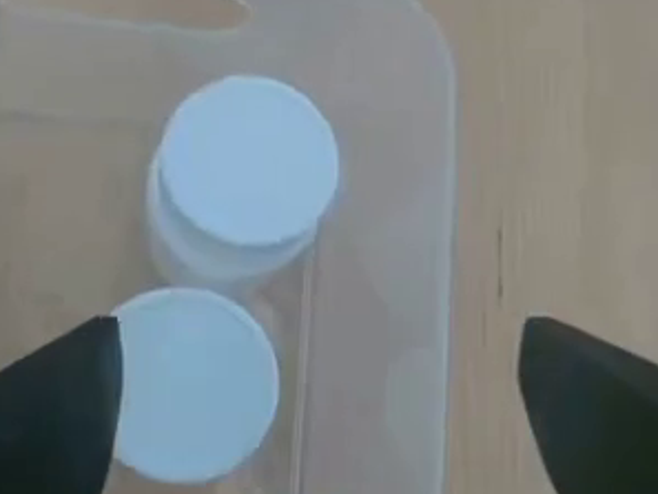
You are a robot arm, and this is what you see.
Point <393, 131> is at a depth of 22.8 cm.
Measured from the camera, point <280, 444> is 20.6 cm away.
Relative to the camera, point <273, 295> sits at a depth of 21.2 cm.
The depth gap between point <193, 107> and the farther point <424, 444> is 7.7 cm.
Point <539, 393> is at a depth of 10.2 cm.
